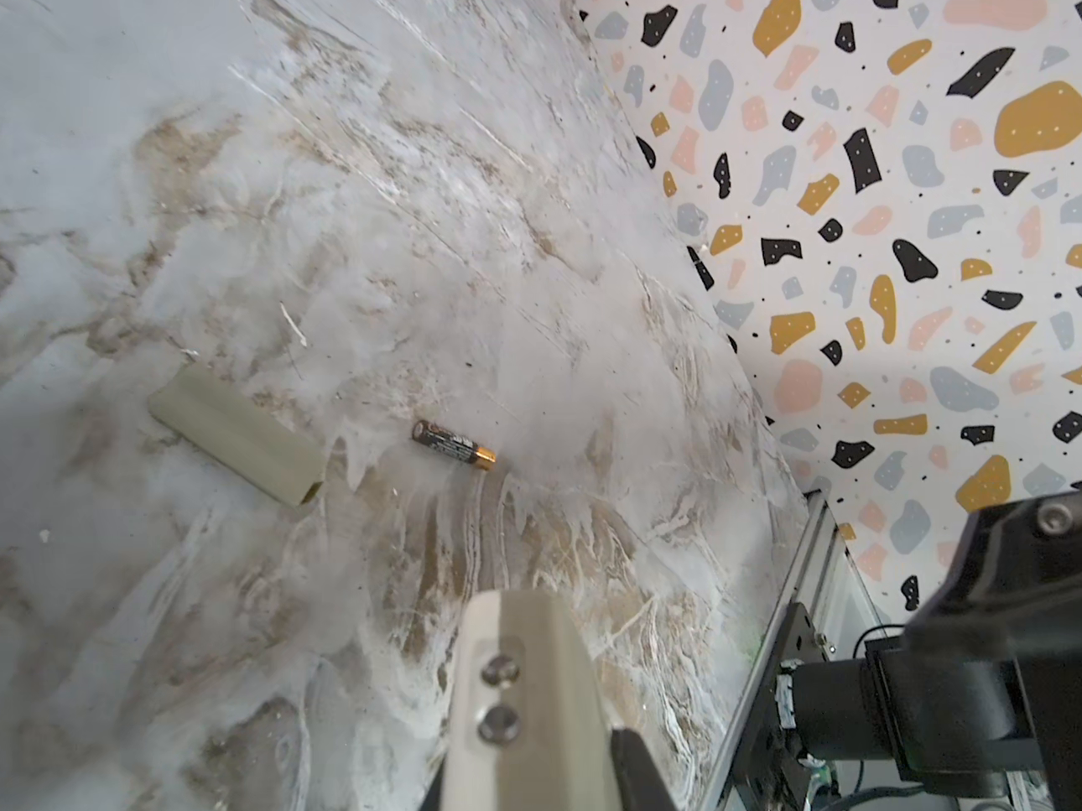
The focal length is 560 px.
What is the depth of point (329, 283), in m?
0.254
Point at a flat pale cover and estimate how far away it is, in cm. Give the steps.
Location: (237, 433)
Endpoints: (220, 462), (259, 407)
Apparent size = sqrt((259 - 220)**2 + (462 - 407)**2) = 67 px
Physical size ~ 2.3 cm
Distance from the camera = focal length * physical size / apparent size = 560 * 2.3 / 67 = 19.2 cm
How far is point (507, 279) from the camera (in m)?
0.352
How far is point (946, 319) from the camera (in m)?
0.575
